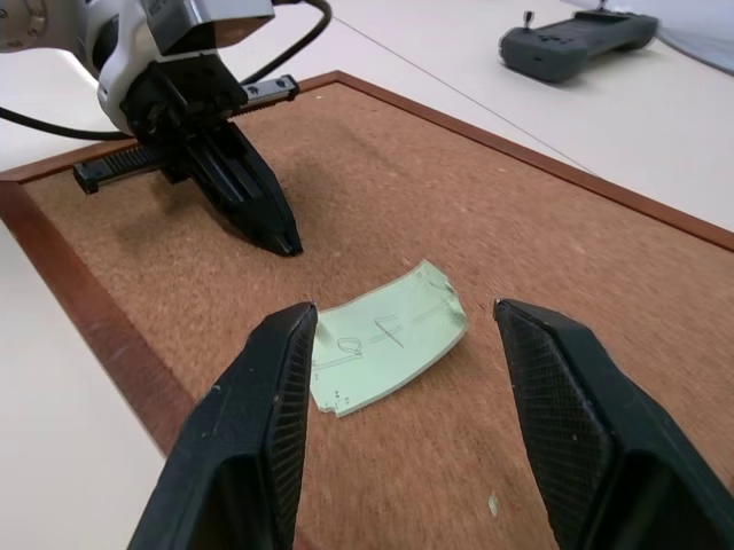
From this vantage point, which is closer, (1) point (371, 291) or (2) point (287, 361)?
(2) point (287, 361)

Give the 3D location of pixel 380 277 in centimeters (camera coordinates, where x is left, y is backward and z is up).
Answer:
(-0.9, -21.8, -0.1)

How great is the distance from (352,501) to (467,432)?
0.05 m

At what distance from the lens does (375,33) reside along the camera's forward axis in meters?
0.55

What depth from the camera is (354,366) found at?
179 mm

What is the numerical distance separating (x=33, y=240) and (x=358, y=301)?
0.17 meters

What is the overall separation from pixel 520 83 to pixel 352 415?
1.349 feet

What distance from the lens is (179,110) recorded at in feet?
0.67

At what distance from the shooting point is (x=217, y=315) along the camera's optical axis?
0.20 metres

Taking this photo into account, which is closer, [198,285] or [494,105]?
[198,285]

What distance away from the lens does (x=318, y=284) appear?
21.3 centimetres

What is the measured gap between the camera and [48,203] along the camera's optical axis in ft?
0.83

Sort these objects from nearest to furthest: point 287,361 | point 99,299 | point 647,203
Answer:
point 287,361, point 99,299, point 647,203

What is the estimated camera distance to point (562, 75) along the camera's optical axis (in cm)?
44.1

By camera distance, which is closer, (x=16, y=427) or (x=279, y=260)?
(x=16, y=427)

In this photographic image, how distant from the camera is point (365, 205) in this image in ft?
0.86

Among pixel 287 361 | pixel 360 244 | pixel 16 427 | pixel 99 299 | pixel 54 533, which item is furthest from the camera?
pixel 360 244

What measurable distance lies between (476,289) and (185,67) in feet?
0.56

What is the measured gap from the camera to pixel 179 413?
0.16m

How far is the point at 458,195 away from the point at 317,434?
172mm

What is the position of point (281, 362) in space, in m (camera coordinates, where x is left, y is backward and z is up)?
(0.013, -0.072, -0.014)

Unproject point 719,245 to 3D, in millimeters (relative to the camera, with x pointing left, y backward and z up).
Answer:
(-200, -248, 16)

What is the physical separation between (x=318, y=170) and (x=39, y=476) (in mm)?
209
